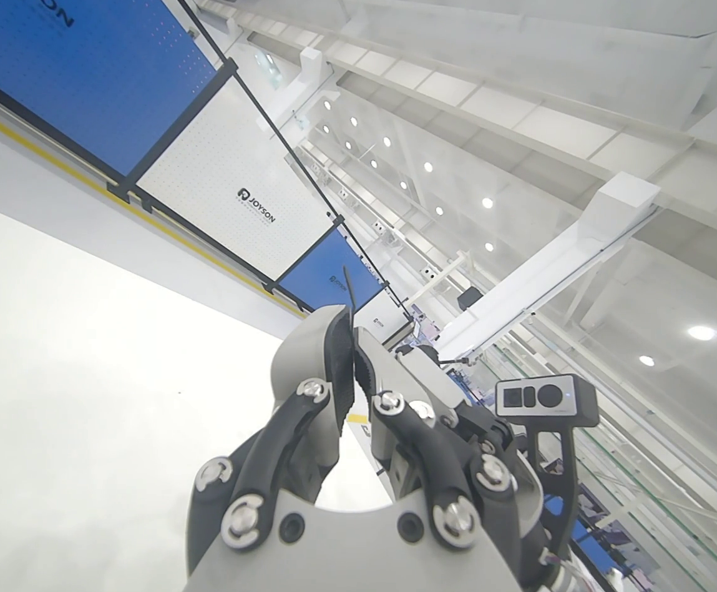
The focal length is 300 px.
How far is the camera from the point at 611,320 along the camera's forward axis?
3.760 meters

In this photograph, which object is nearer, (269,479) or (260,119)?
(269,479)

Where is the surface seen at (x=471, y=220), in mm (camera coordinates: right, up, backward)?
(1883, 1236, -4931)

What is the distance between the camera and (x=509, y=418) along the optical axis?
0.765ft

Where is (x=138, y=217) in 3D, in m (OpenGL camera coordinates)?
(-1.434, 0.511, -1.849)

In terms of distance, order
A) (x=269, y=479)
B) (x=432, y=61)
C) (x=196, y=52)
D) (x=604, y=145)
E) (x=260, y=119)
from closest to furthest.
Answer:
(x=269, y=479) → (x=196, y=52) → (x=260, y=119) → (x=604, y=145) → (x=432, y=61)

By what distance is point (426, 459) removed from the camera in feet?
0.231

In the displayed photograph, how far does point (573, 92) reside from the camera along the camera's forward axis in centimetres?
294.7

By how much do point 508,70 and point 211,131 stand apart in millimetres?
3326

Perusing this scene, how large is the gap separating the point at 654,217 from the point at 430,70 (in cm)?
332.3

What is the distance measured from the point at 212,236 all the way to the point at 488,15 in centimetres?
360.1

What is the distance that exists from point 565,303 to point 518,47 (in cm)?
318.7

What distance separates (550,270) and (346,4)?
497.8cm

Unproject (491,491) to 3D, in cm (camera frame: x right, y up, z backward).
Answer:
(3.3, -4.8, -6.6)

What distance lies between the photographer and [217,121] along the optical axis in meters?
1.800

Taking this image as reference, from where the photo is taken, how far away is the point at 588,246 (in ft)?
9.163

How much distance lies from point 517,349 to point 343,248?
3793 mm

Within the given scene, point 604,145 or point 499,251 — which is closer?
point 604,145

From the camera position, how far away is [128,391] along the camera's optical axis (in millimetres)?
283

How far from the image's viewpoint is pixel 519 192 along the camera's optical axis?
3.838 metres

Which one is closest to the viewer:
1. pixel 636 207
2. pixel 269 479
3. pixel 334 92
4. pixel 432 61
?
pixel 269 479

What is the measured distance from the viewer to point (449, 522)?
0.181 ft

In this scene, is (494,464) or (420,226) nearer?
(494,464)
